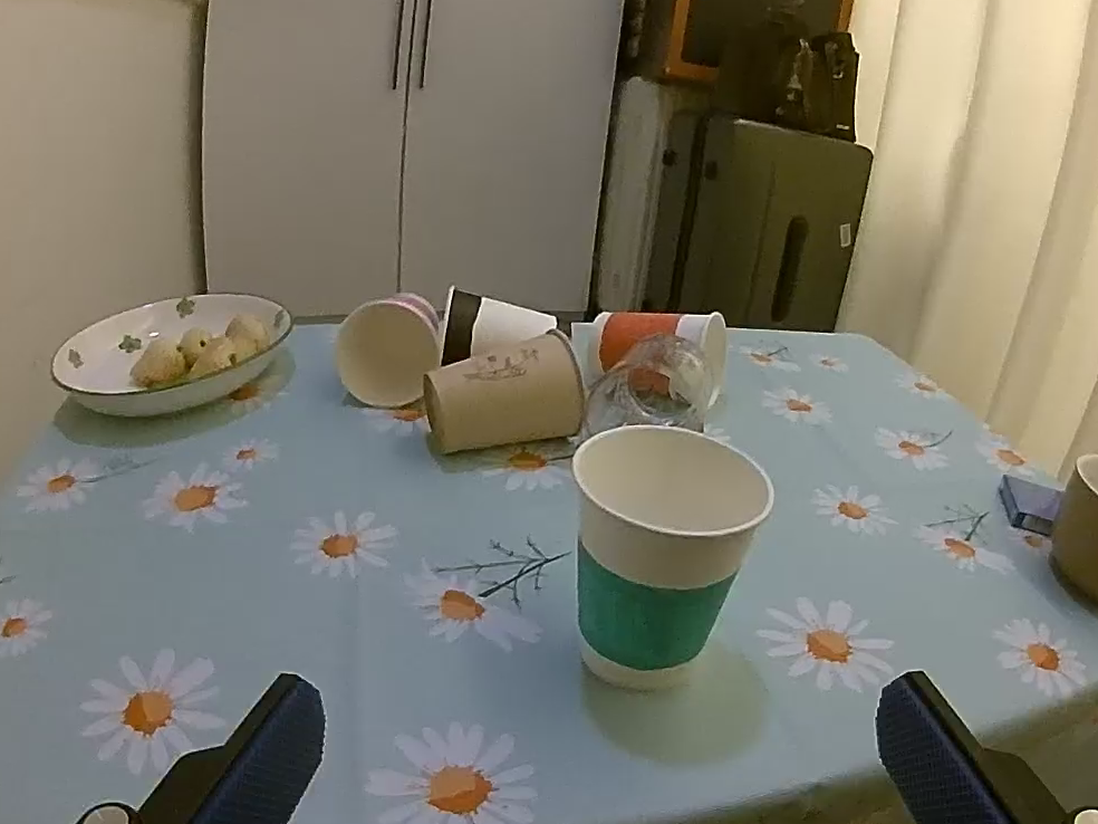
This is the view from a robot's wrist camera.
depth reading for the brown paper cup at <517, 394> (centimeters): 39.8
the brown paper cup at <517, 394>_width (centimeters): 5.5
the brown paper cup at <517, 394> length estimate (centimeters): 9.3
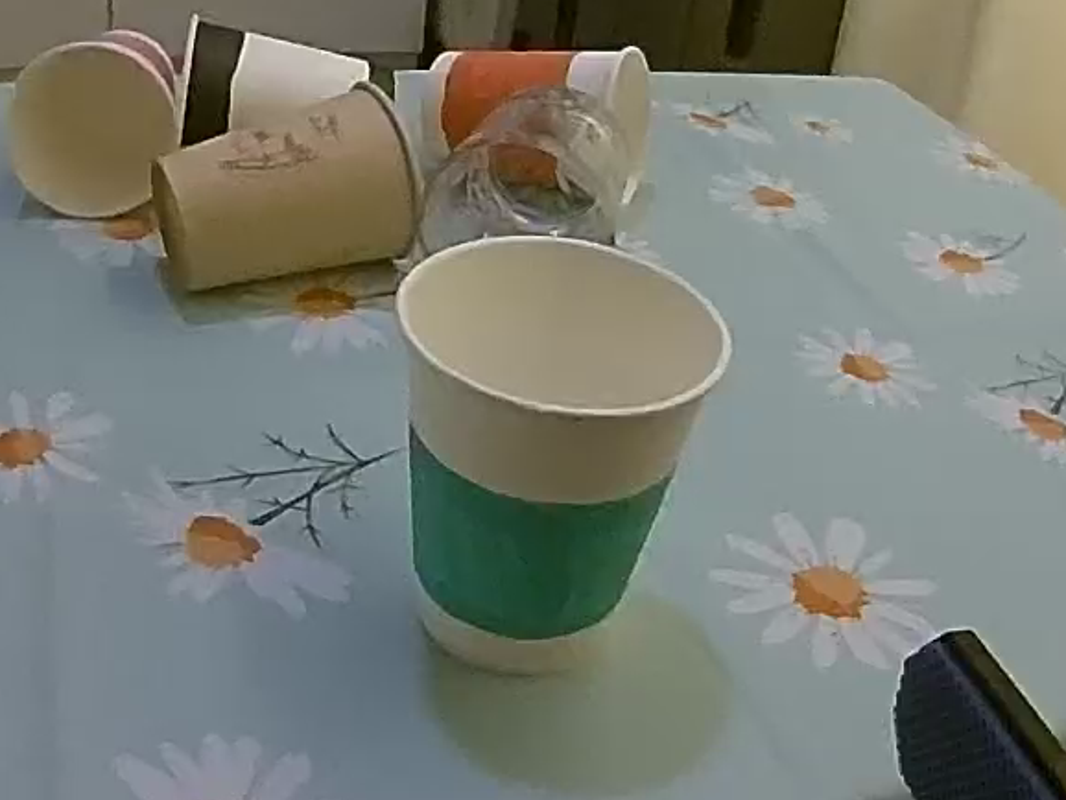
depth reading for the brown cup at <310, 190> (centimeters): 40.0
the brown cup at <310, 190>_width (centimeters): 5.3
the brown cup at <310, 190> length estimate (centimeters): 9.3
